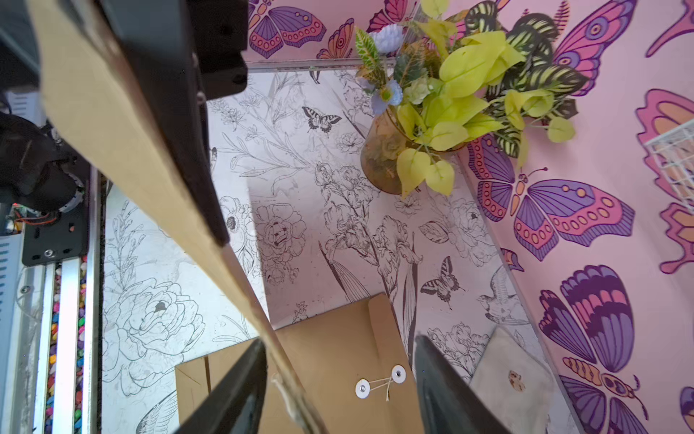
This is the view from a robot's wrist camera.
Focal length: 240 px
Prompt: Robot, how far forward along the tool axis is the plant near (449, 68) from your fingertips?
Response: 0.288 m

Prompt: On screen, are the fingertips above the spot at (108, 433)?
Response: yes

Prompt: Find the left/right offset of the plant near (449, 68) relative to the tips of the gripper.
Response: 0.133 m to the right

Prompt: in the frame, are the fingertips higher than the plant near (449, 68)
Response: no

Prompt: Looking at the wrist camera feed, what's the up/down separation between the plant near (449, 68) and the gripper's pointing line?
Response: 0.102 m up

